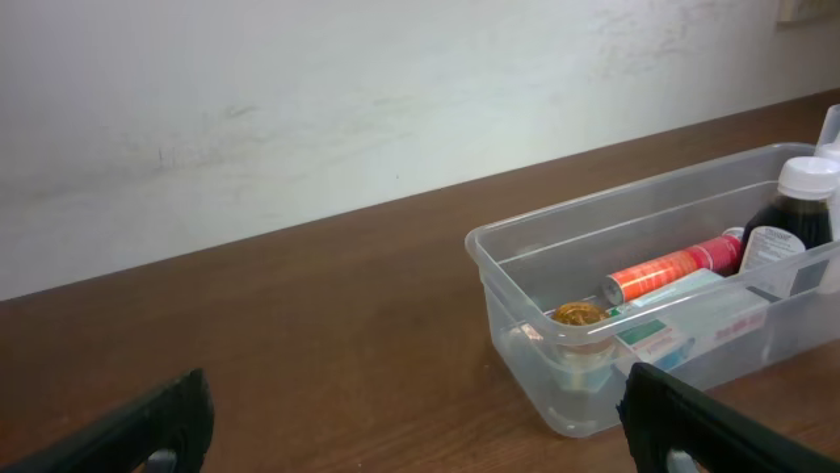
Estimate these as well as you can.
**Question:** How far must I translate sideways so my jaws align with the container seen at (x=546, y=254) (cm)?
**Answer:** 10.5 to the right

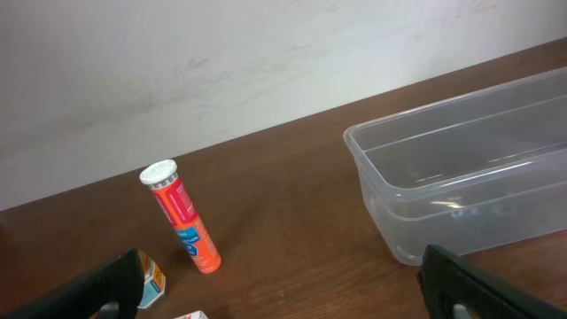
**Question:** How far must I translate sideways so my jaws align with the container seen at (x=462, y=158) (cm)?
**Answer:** 21.7 to the right

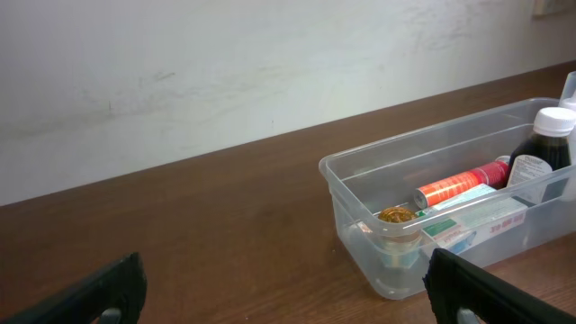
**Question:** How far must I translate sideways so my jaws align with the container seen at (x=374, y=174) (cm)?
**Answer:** 10.5 to the right

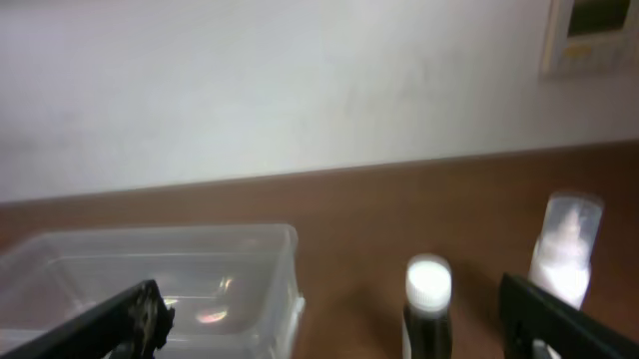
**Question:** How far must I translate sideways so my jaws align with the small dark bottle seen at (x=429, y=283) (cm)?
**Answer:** 7.6 to the right

